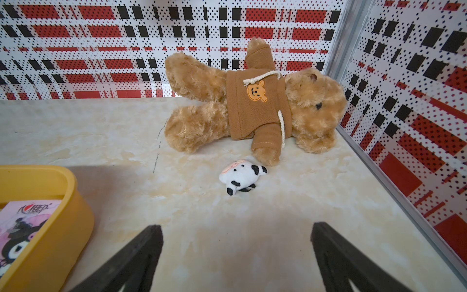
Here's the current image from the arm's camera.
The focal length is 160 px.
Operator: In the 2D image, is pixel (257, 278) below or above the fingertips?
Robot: below
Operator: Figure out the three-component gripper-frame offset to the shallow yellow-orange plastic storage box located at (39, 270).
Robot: 15.3 cm left, 5.2 cm down, 1.0 cm forward
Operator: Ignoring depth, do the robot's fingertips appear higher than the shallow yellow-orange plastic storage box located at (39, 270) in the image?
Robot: yes
